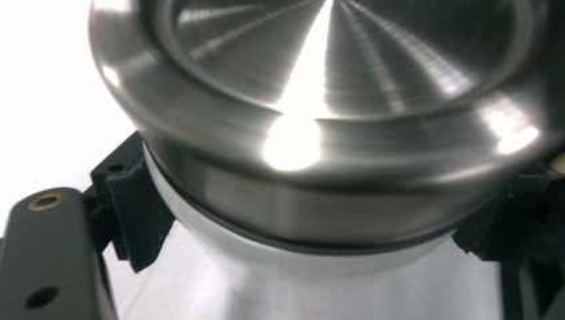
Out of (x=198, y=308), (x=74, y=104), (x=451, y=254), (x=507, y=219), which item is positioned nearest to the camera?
(x=507, y=219)

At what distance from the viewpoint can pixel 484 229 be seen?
7.5cm

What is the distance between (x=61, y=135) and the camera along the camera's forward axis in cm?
21.0

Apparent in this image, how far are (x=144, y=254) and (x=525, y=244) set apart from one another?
0.323 feet

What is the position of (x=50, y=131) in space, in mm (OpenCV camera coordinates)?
(-169, -21, 211)

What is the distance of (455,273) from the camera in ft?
0.601

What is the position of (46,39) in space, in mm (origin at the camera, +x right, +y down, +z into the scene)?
(-211, -107, 259)

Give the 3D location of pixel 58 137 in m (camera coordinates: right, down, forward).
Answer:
(-0.161, -0.016, 0.209)

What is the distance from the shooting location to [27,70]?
239 millimetres

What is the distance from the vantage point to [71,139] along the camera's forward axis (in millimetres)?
209

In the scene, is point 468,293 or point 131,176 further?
point 468,293

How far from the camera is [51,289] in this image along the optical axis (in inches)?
1.93

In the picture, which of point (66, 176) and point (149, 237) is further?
point (66, 176)

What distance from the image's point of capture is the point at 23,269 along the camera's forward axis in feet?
0.168

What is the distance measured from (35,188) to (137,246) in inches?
6.37

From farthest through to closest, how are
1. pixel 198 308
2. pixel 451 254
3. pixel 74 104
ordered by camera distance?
pixel 74 104 > pixel 451 254 > pixel 198 308

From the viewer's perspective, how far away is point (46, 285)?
4.9cm

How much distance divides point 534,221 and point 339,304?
0.406ft

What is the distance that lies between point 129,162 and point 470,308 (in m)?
0.200

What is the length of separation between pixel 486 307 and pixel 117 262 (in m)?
0.220

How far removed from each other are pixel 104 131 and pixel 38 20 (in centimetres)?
15.6

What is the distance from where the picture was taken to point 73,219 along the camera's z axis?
0.063 m

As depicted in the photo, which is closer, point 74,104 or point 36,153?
point 36,153
